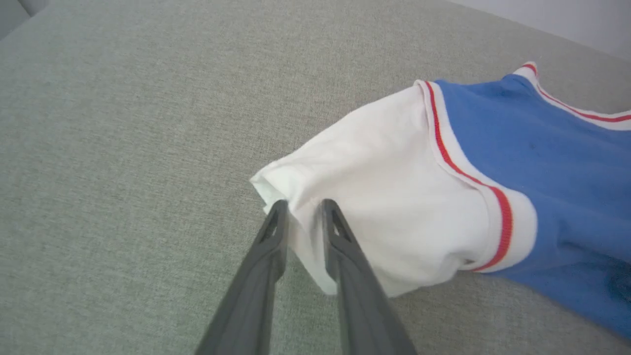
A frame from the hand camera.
please estimate depth for the spot at pixel (99, 227)
A: 7 centimeters
B: 24 centimeters
C: 13 centimeters
D: 4 centimeters
C
I'd like the distance from the camera to the spot at pixel (50, 115).
A: 15 centimeters
B: 30 centimeters
C: 8 centimeters
D: 4 centimeters
A
What margin of depth does the spot at pixel (176, 101) have over the spot at pixel (206, 279)?
A: 4 centimeters
B: 7 centimeters
C: 2 centimeters
A
Give me the range from the camera to the spot at pixel (289, 339).
A: 4 centimeters
B: 6 centimeters
C: 22 centimeters
D: 12 centimeters
D
Tell me if the spot at pixel (92, 84) is beyond 8.8 centimeters from the camera.
A: Yes
B: No
A
How far is the spot at pixel (289, 339) away from the spot at pixel (176, 101)?
A: 30 centimeters
B: 16 centimeters
B
Guess how far the spot at pixel (468, 160) is from the lens.
A: 128 centimeters
B: 63 centimeters
C: 15 centimeters
D: 31 centimeters
C
